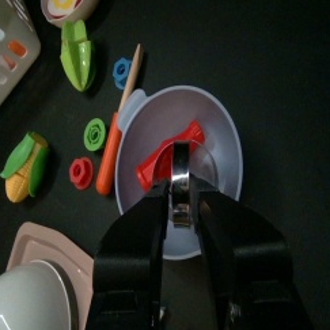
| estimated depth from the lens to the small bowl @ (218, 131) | 19.9cm |
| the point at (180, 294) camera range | 21.9cm |
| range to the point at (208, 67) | 25.6cm |
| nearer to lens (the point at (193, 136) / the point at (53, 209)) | The point at (193, 136) |
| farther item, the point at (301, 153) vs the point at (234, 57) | The point at (234, 57) |
